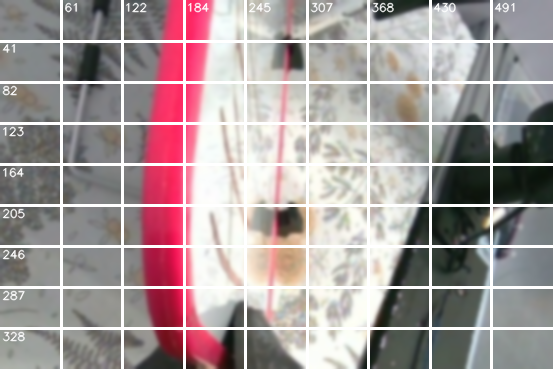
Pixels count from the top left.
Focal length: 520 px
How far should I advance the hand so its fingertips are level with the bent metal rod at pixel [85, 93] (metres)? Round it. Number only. 0.21
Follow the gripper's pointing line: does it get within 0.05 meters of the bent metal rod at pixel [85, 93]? No.
